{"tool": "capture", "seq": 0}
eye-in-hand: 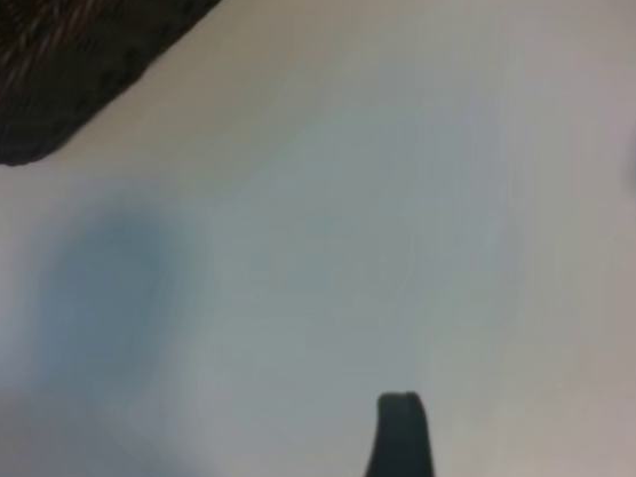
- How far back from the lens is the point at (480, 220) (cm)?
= 30.2
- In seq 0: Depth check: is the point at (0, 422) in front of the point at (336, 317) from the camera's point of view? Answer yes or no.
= no
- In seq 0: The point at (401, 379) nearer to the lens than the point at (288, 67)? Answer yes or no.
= yes
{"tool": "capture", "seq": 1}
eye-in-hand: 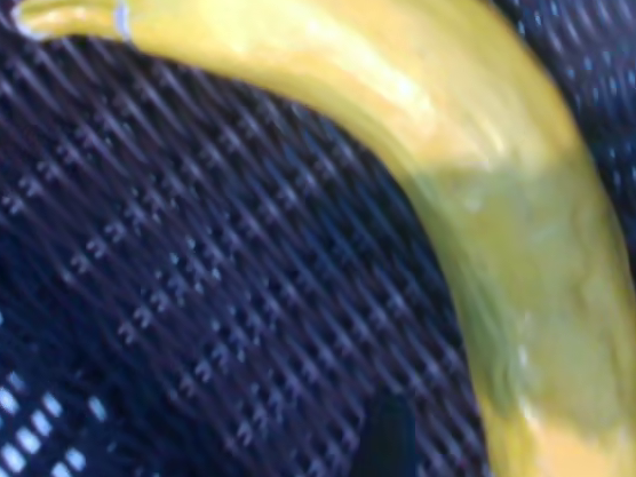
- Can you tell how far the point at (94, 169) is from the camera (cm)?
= 19.6
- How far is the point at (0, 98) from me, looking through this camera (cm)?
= 19.0
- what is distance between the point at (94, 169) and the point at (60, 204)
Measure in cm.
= 1.6
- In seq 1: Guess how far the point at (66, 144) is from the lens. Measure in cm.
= 19.4
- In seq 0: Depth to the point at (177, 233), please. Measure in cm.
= 36.2
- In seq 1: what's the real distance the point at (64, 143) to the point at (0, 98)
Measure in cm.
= 2.4
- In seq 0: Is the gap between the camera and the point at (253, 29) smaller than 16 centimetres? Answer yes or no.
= no
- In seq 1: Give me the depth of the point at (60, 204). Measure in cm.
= 19.6
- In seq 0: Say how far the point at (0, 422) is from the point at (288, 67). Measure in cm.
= 30.0
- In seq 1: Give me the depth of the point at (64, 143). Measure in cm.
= 19.4
